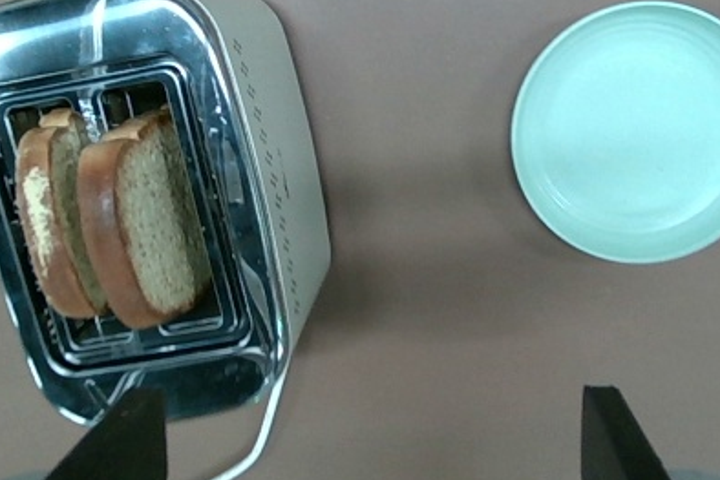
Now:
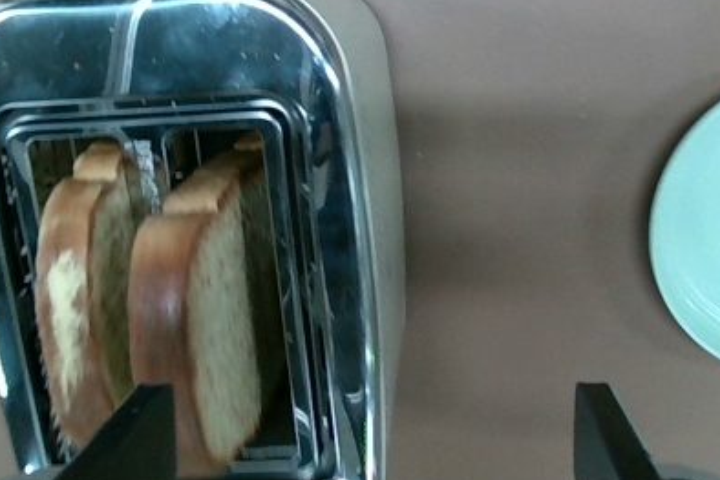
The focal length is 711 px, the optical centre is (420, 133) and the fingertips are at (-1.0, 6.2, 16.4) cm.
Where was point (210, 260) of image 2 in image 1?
[134, 170]
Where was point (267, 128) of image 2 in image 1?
[168, 80]
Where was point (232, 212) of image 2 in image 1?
[153, 144]
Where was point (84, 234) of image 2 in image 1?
[46, 156]
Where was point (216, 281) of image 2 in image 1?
[142, 187]
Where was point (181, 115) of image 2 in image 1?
[110, 79]
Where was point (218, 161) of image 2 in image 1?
[144, 113]
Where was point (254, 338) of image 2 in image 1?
[183, 239]
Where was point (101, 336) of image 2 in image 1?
[63, 225]
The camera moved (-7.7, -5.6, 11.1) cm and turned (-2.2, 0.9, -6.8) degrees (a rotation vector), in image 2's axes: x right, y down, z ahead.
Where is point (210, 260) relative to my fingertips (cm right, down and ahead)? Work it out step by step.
Same point in image 1: (134, 170)
Lens distortion: small
With the camera's turn undone = (134, 170) rotated by (2.2, -0.9, 6.8) degrees = (120, 108)
Parallax in y = 108 − 260 = -152 px
Pixels from centre = 108 − 133 = -25 px
Depth = (focal length × move down − pixels from centre × move ahead) ÷ parallax = (711 × (-5.6) − (-25) × 11.1) ÷ (-152) = (-3981.6 − (-277.5)) ÷ (-152) = -3704.1 ÷ (-152) = 24.4 cm
Right of the camera = (x − centre x) × depth ÷ focal length = (210 − 420) × 24.4 ÷ 711 = -7.2 cm
Down from the camera = (y − centre y) × depth ÷ focal length = (260 − 133) × 24.4 ÷ 711 = 4.4 cm
From the fingertips = (right, down, depth) − fingertips = (-7.2, 4.4, 24.4) − (-1.0, 6.2, 16.4) = (-6.2, -1.8, 8.0) cm
If I closed now, would that point be between the fingertips? no
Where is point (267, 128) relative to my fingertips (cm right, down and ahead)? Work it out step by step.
Same point in image 1: (168, 80)
Lens distortion: small
With the camera's turn undone = (168, 80) rotated by (2.2, -0.9, 6.8) degrees = (164, 22)
Parallax in y = 22 − 128 = -106 px
Pixels from centre = 22 − 133 = -111 px
Depth = (focal length × move down − pixels from centre × move ahead) ÷ parallax = (711 × (-5.6) − (-111) × 11.1) ÷ (-106) = (-3981.6 − (-1232.1)) ÷ (-106) = -2749.5 ÷ (-106) = 25.9 cm
Right of the camera = (x − centre x) × depth ÷ focal length = (267 − 420) × 25.9 ÷ 711 = -5.6 cm
Down from the camera = (y − centre y) × depth ÷ focal length = (128 − 133) × 25.9 ÷ 711 = -0.2 cm
From the fingertips = (right, down, depth) − fingertips = (-5.6, -0.2, 25.9) − (-1.0, 6.2, 16.4) = (-4.6, -6.4, 9.5) cm
If I closed now, would that point be between the fingertips? no
